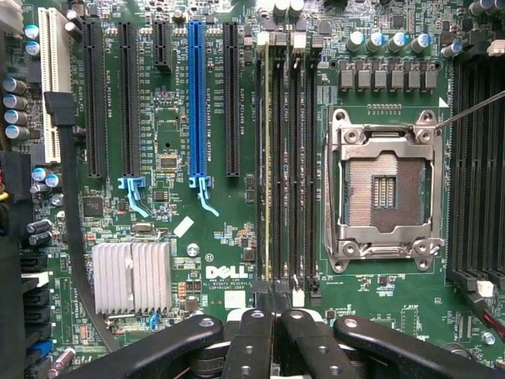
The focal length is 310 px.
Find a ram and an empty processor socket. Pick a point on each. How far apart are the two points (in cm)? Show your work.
Ram: pixel (267, 158), depth ≈ 18.9 cm
Empty processor socket: pixel (385, 192), depth ≈ 19.8 cm
Gap across the image ≈ 7.8 cm
Depth gap = 19.8 - 18.9 = 0.9 cm
Distance = sqrt(gap across the image^2 + depth gap^2) = sqrt(7.8^2 + 0.9^2) = 7.9 cm
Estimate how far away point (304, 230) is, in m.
0.196
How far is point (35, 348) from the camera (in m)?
0.191
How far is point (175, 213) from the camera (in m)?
0.196
